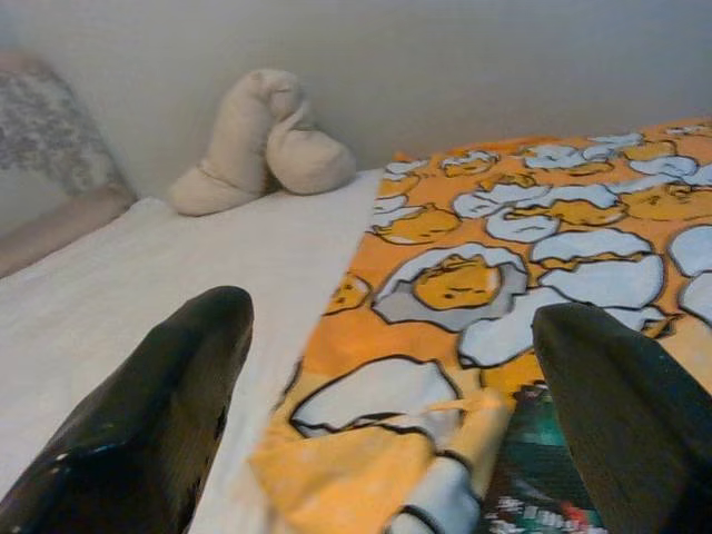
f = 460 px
Operator: Looking at this photo, would you say the distant cream pillow at pixel <261, 138> is nearer to the camera than the spot at <413, 213>?
Robot: no
Operator: How far is the spot at <540, 186> from where the picture was taken? Answer in inches. Just the number.
Robot: 31.0
Operator: The spot at <23, 79> and the distant cream pillow at pixel <261, 138>: distance? Answer in inches. Just the number.
Robot: 25.2
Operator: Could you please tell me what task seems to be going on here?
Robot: Handling or folding a cloth
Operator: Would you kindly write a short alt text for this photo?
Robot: A gripper reaches toward a patterned orange fabric lying on a white surface.
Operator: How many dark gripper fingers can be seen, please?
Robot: Two
Operator: How far away from the viewer does the spot at <23, 79> sit? Answer in inches. Just the number.
Robot: 44.4
